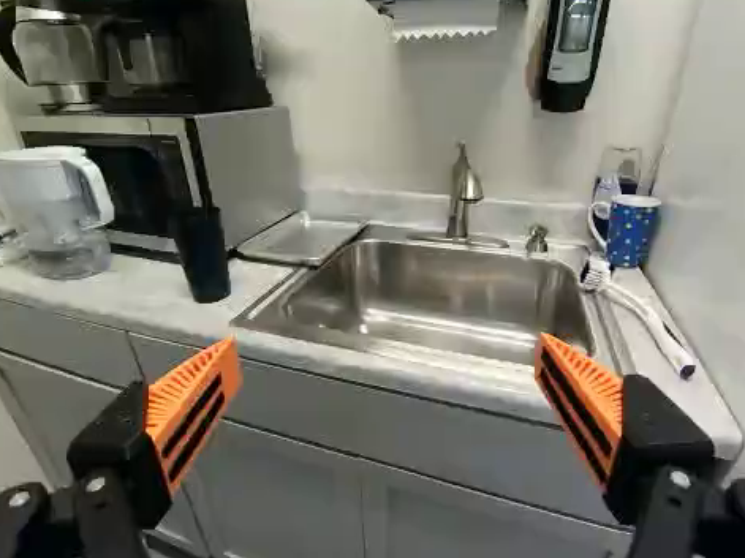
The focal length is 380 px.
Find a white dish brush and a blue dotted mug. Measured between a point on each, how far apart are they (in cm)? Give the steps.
White dish brush: at (597, 275), depth ≈ 70.4 cm
Blue dotted mug: at (631, 217), depth ≈ 76.3 cm
Gap in the image plane ≈ 15.7 cm
Depth gap = 76.3 - 70.4 = 5.9 cm
Straight-line distance = √(gap in the image plane² + depth gap²) = √(15.7² + 5.9²) = 16.8 cm
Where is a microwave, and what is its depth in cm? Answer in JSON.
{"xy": [160, 162], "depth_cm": 76.6}
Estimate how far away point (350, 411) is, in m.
0.593
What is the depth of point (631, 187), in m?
0.838
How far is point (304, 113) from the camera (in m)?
1.086
